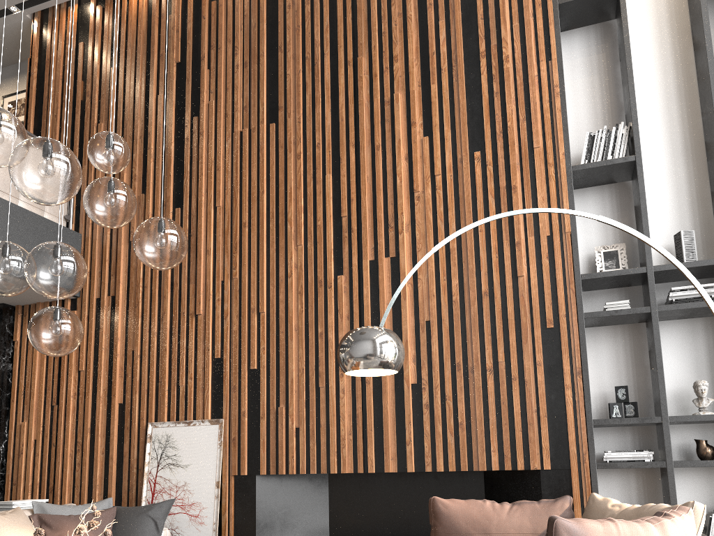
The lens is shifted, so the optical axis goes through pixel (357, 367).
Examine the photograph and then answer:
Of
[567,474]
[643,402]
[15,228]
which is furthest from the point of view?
[15,228]

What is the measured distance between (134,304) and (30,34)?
364cm

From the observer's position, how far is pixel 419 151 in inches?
184

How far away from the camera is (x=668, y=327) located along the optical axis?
14.4 feet

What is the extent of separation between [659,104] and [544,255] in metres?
1.59

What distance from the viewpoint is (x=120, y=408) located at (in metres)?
5.30

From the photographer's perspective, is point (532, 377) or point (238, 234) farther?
point (238, 234)

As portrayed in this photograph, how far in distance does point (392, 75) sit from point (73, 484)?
4.38 metres

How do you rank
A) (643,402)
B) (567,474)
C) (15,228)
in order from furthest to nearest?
(15,228)
(643,402)
(567,474)

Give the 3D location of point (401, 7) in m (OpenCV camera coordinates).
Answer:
(0.36, -2.89, 4.91)

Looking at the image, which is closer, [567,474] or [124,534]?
[567,474]

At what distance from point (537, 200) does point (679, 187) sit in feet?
3.64

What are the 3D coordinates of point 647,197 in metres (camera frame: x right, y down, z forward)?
(2.16, -1.26, 4.55)

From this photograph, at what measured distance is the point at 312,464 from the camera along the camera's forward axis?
15.1 feet

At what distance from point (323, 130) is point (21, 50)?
4271 mm

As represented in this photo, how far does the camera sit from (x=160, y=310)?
209 inches

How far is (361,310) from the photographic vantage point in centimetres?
467

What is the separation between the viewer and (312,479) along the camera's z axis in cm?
499

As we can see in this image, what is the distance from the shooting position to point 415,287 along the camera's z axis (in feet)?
14.9

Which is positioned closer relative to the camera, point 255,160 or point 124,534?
point 124,534

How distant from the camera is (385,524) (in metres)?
4.83

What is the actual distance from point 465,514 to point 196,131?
414 cm

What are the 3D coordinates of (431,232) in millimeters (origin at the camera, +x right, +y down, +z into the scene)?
(552, -1006, 4537)
